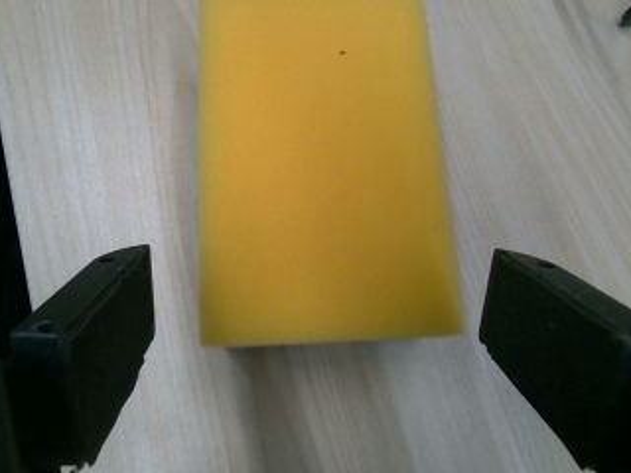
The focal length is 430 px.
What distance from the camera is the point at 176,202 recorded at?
0.149 metres

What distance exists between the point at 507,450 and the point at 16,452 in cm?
14.3

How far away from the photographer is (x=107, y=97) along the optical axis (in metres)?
0.154

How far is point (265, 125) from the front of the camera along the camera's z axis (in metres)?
0.122

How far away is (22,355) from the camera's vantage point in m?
0.058

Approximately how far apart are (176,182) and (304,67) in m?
0.061

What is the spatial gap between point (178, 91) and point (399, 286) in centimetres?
10.8

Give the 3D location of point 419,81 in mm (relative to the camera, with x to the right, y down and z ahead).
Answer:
(30, -46, 130)

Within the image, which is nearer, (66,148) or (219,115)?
(219,115)

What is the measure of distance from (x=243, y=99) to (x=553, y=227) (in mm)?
117

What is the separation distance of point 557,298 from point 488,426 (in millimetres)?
93

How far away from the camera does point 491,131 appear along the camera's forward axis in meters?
0.166

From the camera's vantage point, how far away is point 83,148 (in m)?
0.150

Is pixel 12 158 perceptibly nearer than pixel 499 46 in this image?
Yes

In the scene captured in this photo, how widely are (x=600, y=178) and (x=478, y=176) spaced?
45 millimetres

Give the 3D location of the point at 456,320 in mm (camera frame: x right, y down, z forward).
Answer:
(37, 22, 118)

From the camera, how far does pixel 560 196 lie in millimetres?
163

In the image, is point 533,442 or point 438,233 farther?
point 533,442

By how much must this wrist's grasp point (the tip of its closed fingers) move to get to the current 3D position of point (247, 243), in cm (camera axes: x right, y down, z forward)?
(-1.7, -0.5, 0.3)

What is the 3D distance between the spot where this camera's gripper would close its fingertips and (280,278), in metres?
0.009

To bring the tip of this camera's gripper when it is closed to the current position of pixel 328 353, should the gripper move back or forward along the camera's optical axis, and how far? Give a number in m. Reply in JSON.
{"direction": "forward", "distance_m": 0.032}

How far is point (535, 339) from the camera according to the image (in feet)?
0.240

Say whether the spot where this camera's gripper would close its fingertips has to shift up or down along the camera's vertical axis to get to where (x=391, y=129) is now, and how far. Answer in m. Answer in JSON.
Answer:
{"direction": "up", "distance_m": 0.037}

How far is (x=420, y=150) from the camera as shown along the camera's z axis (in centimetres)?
12.5

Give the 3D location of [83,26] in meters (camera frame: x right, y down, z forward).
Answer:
(-0.091, -0.083, 0.159)

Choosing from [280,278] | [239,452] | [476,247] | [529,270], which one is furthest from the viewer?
[476,247]

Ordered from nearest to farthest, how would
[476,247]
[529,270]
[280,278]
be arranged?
[529,270], [280,278], [476,247]
